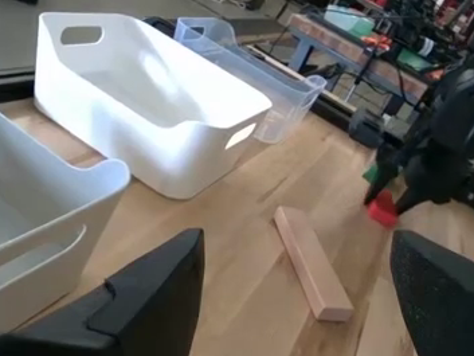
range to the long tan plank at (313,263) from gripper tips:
25.8 centimetres
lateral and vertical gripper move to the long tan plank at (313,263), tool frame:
right: 2.8 centimetres, down: 13.6 centimetres
